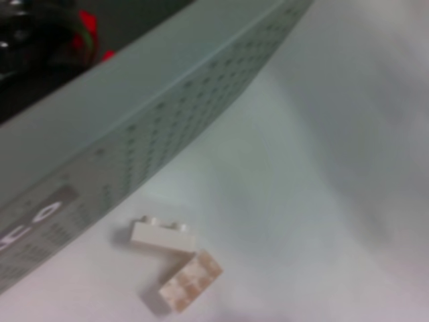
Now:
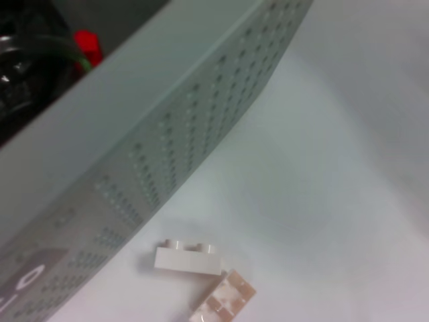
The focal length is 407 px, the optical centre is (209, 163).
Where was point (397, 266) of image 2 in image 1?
[349, 260]
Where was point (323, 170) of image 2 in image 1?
[292, 168]
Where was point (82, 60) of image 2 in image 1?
[85, 36]
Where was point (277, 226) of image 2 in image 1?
[246, 214]
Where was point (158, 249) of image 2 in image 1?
[136, 223]
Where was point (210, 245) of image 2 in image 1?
[184, 224]
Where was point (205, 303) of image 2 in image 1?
[174, 278]
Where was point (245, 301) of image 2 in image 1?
[212, 279]
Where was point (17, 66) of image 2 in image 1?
[17, 34]
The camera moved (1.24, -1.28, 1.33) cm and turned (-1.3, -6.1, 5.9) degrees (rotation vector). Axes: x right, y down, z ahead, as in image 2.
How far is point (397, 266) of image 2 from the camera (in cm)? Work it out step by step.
Match in image 1: (349, 260)
Lens distortion: small
With the camera's turn undone = (349, 260) rotated by (1.3, 6.1, -5.9) degrees = (408, 237)
Parallax in y = 237 - 266 = -29 px
Pixels from centre = 237 - 163 = 74 px
Depth = (focal length * move down - pixels from centre * move ahead) / parallax = (407 * (-1.28) - 74 * 1.33) / (-29) = (-520.96 - 98.42) / (-29) = -619.38 / (-29) = 21.4 cm
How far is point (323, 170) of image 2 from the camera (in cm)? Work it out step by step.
Match in image 1: (292, 168)
Lens distortion: small
With the camera's turn undone = (292, 168) rotated by (1.3, 6.1, -5.9) degrees = (338, 148)
Parallax in y = 148 - 170 = -22 px
Pixels from centre = 148 - 163 = -15 px
Depth = (focal length * move down - pixels from centre * move ahead) / parallax = (407 * (-1.28) - (-15) * 1.33) / (-22) = (-520.96 - (-19.95)) / (-22) = -501.01 / (-22) = 22.8 cm
